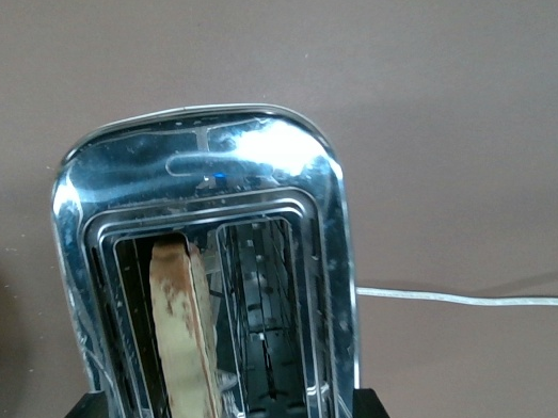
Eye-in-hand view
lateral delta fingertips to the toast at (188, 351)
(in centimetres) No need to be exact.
left: 2

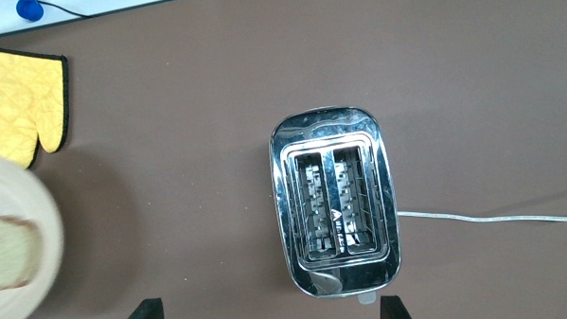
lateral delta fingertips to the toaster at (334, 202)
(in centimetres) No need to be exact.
right: 6

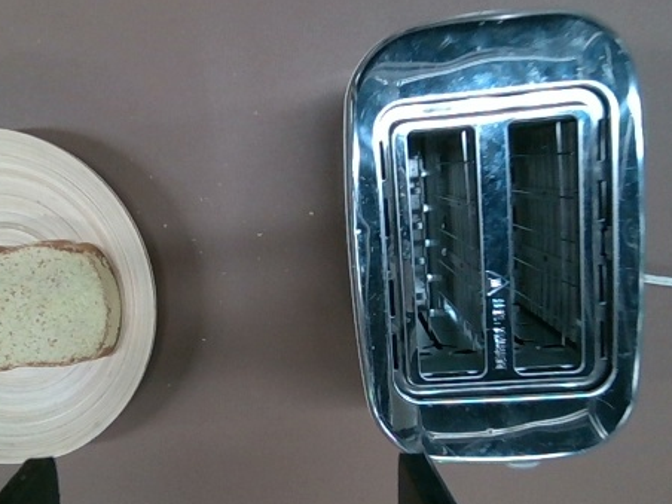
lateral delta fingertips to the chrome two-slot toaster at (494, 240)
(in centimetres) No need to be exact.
right: 14

